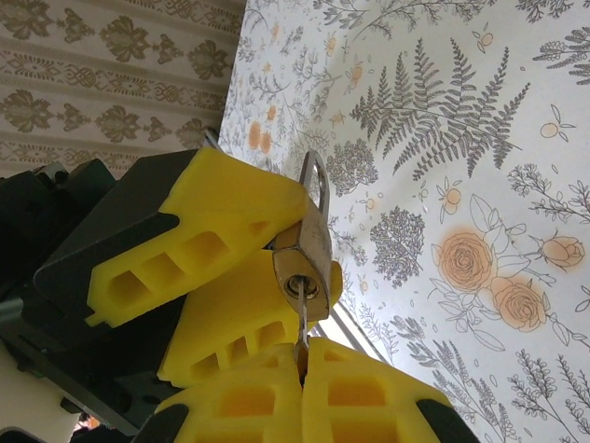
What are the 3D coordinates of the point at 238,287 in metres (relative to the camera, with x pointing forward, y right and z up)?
(0.130, -0.020, -0.024)

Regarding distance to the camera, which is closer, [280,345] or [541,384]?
[280,345]

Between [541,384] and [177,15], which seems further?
[177,15]

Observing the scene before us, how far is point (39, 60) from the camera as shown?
547 millimetres

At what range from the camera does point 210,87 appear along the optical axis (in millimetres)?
677

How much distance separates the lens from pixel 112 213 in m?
0.10

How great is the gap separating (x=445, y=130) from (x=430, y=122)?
0.02 metres

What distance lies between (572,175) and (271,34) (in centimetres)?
40.8

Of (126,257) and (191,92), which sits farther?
(191,92)

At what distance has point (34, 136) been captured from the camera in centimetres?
59.3

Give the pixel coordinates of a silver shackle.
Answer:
[315, 178]

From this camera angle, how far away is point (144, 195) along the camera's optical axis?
3.92 inches

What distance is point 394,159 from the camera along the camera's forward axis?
0.29m

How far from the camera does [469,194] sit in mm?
235

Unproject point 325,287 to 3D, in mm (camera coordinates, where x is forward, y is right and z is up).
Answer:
(103, 9, -19)

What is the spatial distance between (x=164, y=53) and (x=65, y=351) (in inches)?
24.47

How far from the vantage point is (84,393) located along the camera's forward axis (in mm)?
114

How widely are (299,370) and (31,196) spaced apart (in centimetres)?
10.2
